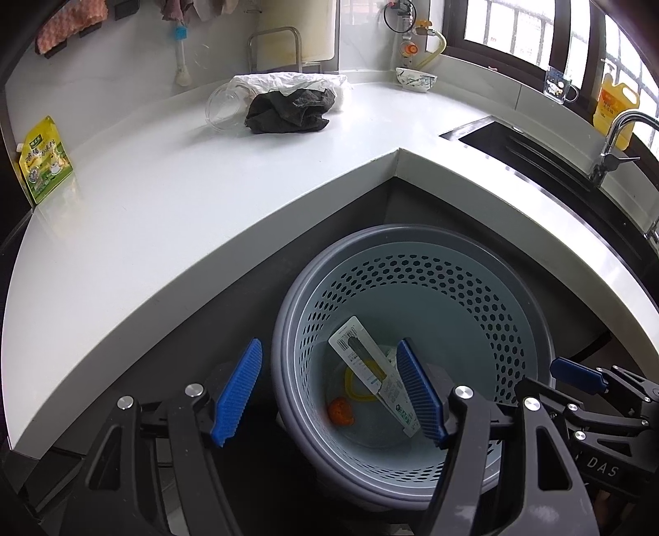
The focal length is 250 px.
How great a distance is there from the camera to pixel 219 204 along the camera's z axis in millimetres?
169

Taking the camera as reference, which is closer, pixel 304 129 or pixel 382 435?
pixel 304 129

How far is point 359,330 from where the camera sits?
0.337 metres

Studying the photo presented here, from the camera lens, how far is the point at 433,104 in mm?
425

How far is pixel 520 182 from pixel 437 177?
0.115 meters

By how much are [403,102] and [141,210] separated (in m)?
0.481

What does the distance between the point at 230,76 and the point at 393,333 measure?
2.464 feet

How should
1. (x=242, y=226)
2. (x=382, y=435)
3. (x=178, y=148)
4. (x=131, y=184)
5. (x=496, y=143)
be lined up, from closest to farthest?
1. (x=242, y=226)
2. (x=131, y=184)
3. (x=178, y=148)
4. (x=382, y=435)
5. (x=496, y=143)

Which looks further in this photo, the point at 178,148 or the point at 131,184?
the point at 178,148

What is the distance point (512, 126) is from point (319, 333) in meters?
0.697

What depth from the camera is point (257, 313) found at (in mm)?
219

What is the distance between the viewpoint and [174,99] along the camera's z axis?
0.427 meters

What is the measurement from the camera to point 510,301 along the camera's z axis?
0.226 m

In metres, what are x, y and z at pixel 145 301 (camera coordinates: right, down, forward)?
(-0.106, 0.014, 0.116)

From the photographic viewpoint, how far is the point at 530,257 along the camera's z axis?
19.9 cm

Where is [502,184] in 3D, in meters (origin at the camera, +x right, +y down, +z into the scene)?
(0.183, -0.097, 0.209)

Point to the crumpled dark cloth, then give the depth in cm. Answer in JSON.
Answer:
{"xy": [288, 111], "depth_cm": 23.2}

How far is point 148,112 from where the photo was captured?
396 millimetres
